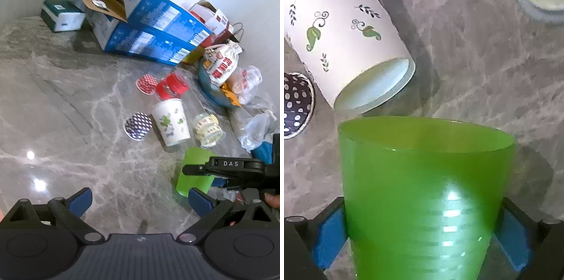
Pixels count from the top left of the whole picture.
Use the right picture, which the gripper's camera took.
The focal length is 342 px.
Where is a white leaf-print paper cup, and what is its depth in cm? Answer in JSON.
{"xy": [340, 30], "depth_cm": 16.4}
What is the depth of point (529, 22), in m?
0.190
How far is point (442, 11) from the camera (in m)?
0.211
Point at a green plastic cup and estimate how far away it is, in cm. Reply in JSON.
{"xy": [427, 199], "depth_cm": 9.7}
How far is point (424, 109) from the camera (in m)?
0.201
